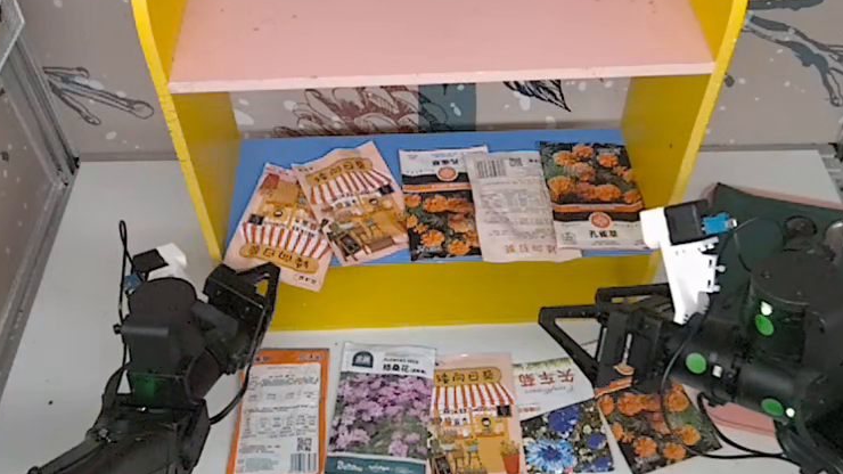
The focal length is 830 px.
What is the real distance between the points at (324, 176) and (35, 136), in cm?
49.9
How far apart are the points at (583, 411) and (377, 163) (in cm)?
38.6
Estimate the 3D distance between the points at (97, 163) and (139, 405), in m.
0.642
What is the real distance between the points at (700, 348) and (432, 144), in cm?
50.3
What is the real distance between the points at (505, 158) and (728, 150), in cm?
44.7
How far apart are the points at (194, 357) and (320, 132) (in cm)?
59.2
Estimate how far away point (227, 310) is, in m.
0.801
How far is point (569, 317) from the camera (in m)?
0.653
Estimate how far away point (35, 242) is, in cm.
120.9
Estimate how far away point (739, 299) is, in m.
1.062
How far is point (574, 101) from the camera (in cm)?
122.7
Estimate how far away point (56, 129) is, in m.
1.231
